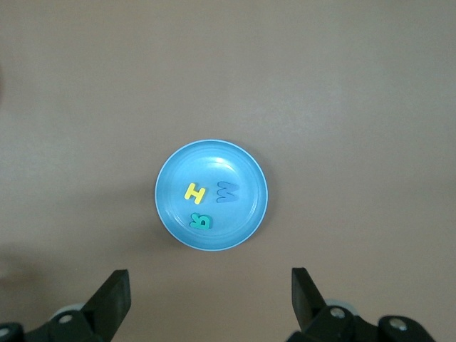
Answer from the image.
**Please work out how wide the blue plate is. [centimetres] Reply in plain English.**
I'd say 19.7 centimetres.

